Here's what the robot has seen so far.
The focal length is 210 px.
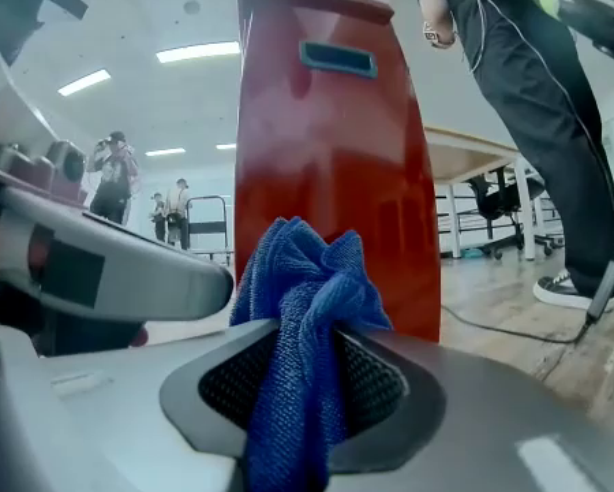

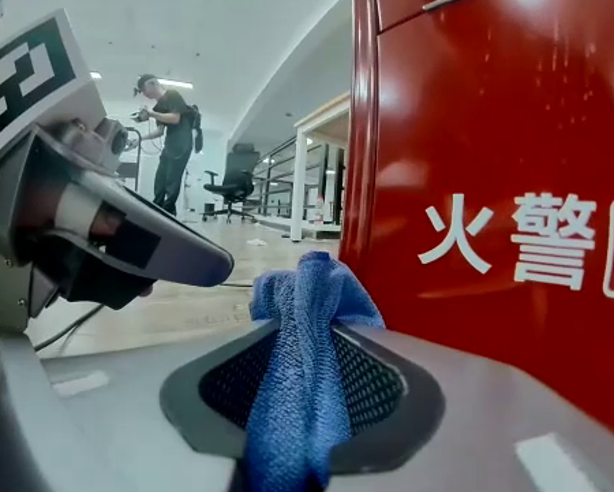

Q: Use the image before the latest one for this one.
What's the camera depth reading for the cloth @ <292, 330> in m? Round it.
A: 0.10 m
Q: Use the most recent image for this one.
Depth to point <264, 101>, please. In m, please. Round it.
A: 3.10 m
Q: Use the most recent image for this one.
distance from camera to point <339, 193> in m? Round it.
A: 1.61 m
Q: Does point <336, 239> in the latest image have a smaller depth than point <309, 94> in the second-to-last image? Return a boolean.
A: false
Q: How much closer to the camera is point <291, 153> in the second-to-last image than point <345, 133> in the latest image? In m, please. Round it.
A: 0.95 m
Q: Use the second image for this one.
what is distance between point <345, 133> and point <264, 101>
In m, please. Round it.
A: 2.92 m
